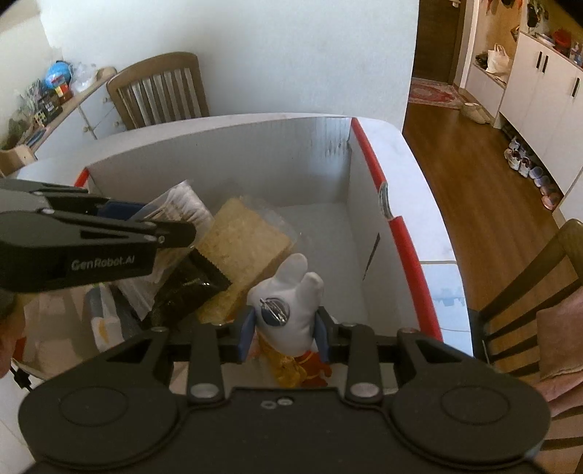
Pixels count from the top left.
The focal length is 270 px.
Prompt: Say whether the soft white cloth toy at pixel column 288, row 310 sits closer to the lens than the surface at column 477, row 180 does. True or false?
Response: True

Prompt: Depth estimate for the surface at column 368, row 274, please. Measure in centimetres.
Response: 20.9 centimetres.

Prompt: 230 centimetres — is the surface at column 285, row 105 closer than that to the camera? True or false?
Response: True

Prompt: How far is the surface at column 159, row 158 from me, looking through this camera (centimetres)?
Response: About 22.6 centimetres.

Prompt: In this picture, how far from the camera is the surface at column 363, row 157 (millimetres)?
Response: 187 millimetres.

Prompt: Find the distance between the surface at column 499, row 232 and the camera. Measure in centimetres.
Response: The surface at column 499, row 232 sits about 109.4 centimetres away.

